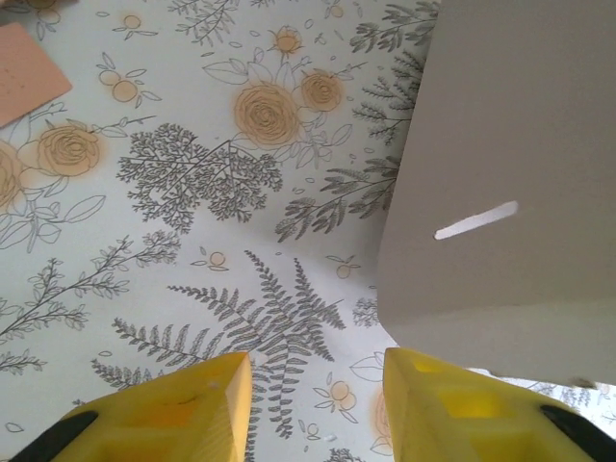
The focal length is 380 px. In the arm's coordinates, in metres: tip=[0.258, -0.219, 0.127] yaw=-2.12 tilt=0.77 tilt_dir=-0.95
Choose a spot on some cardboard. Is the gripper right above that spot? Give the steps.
Cardboard: at (33, 81)
Going straight down, the gripper lands at: (241, 346)
Error right in the picture ~ -0.108 m
Error up in the picture ~ 0.126 m
Picture right, in the arm's axes = (cos(yaw), sin(yaw)) = (cos(-2.12), sin(-2.12)) = (-0.522, -0.853)
Picture up, in the arm's axes = (-sin(yaw), cos(yaw)) = (0.853, -0.522)
Move = error right * picture right + error up * picture up = -0.108 * (-0.522, -0.853) + 0.126 * (0.853, -0.522) = (0.164, 0.026) m
Goal = tip + move = (0.258, -0.219) + (0.164, 0.026) = (0.422, -0.193) m
Length of the move = sqrt(0.164**2 + 0.026**2) = 0.166 m
Lined up (within 0.02 m)? 0.166 >= 0.02, so no
